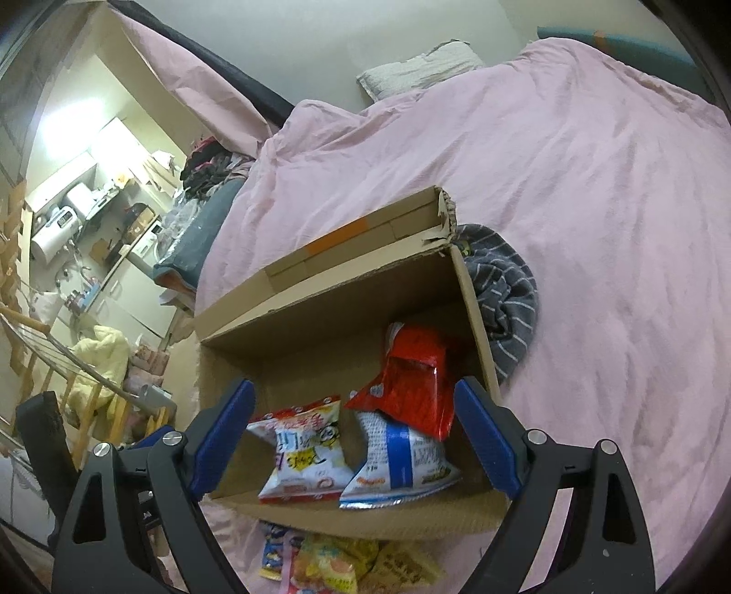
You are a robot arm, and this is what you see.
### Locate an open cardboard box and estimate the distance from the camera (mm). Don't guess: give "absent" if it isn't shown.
x=471, y=303, 157 millimeters

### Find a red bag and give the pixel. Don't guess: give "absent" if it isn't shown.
x=411, y=388

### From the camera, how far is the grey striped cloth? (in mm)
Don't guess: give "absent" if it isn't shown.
239 millimeters

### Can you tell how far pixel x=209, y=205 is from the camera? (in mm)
660 millimeters

